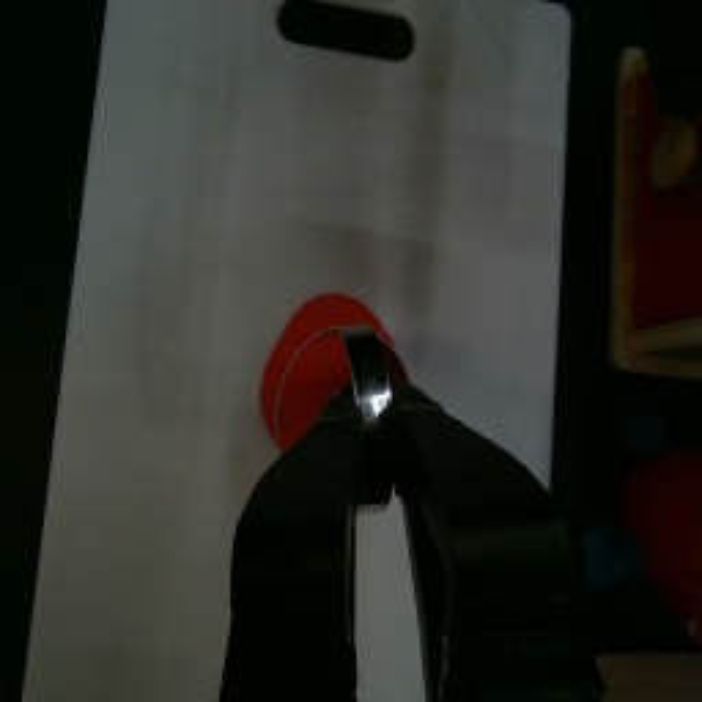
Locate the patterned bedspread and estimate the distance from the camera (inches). I can't find the patterned bedspread in this picture.
